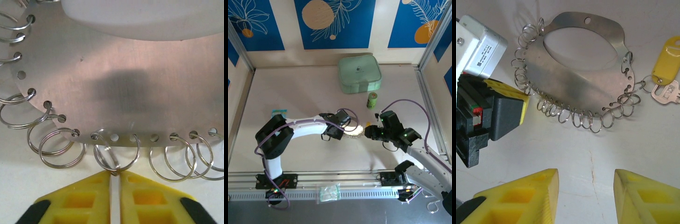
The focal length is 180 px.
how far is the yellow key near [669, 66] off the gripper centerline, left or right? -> Right: 8.0 cm.
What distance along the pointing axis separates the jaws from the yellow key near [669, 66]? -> 10.9 cm.
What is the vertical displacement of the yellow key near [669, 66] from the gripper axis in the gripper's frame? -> Up: 3.3 cm.
